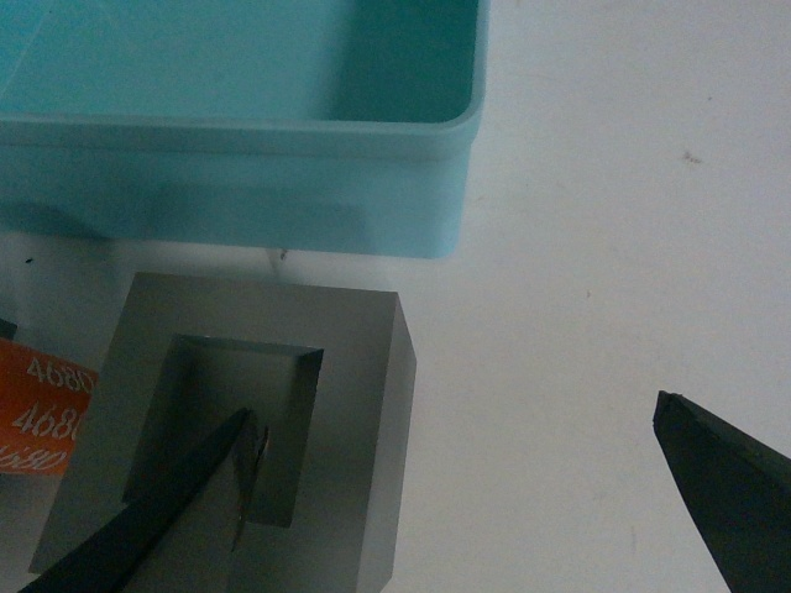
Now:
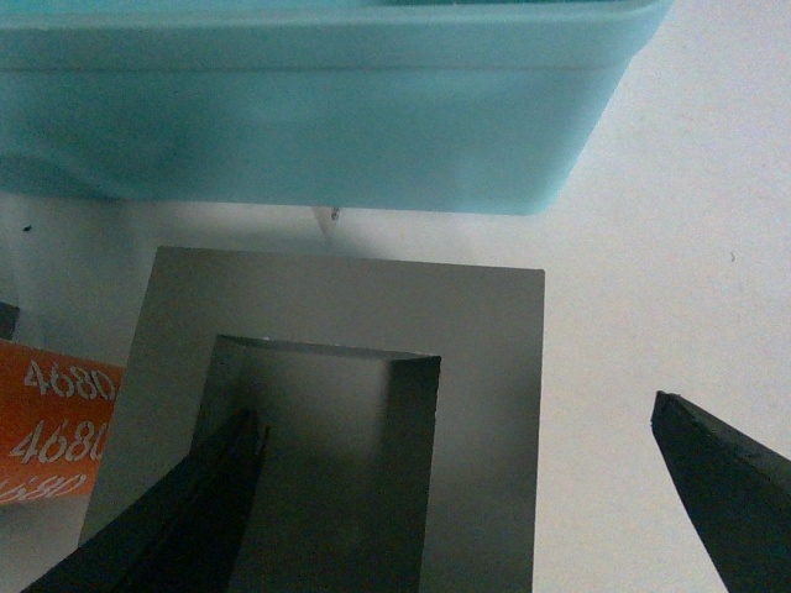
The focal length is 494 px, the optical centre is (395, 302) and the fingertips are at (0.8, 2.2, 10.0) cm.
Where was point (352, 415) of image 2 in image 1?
[267, 393]
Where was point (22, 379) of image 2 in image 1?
[26, 369]
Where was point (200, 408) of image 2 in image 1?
[157, 387]
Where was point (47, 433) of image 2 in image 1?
[41, 412]
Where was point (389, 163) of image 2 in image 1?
[315, 219]
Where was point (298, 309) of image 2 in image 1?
[230, 317]
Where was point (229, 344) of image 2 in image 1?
[181, 340]
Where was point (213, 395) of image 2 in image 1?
[167, 377]
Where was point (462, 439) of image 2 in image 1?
[332, 406]
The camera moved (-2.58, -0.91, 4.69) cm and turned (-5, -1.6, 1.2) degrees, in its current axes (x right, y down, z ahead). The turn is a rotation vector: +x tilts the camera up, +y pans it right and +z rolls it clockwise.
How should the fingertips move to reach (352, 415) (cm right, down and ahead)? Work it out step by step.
In image 1: (267, 393)
Lens distortion: small
With the camera's turn undone = (267, 393) rotated by (5, 1.6, -1.2) degrees = (285, 351)
Parallax in x = 285 - 352 = -67 px
Pixels from centre = 285 - 395 = -110 px
Depth = (focal length * move right - pixels from centre * move ahead) / parallax = (494 * (-2.58) - (-110) * 4.69) / (-67) = (-1274.52 - (-515.9)) / (-67) = -758.62 / (-67) = 11.3 cm
Right of the camera = (x - centre x) * depth / focal length = (352 - 395) * 11.3 / 494 = -1.0 cm
Down from the camera = (y - centre y) * depth / focal length = (415 - 302) * 11.3 / 494 = 2.6 cm
From the fingertips = (right, down, depth) - fingertips = (-1.0, 2.6, 11.3) - (0.8, 2.2, 10.0) = (-1.8, 0.4, 1.3) cm
Between the fingers? maybe
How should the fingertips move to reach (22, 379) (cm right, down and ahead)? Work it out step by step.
In image 1: (26, 369)
Lens distortion: small
With the camera's turn undone = (26, 369) rotated by (5, 1.6, -1.2) degrees = (51, 332)
Parallax in y = 332 - 379 = -47 px
Pixels from centre = 332 - 302 = 30 px
Depth = (focal length * move down - pixels from centre * move ahead) / parallax = (494 * (-0.91) - 30 * 4.69) / (-47) = (-449.54 - 140.7) / (-47) = -590.24 / (-47) = 12.6 cm
Right of the camera = (x - centre x) * depth / focal length = (22 - 395) * 12.6 / 494 = -9.5 cm
Down from the camera = (y - centre y) * depth / focal length = (379 - 302) * 12.6 / 494 = 2.0 cm
From the fingertips = (right, down, depth) - fingertips = (-9.5, 2.0, 12.6) - (0.8, 2.2, 10.0) = (-10.3, -0.2, 2.6) cm
Between the fingers? no
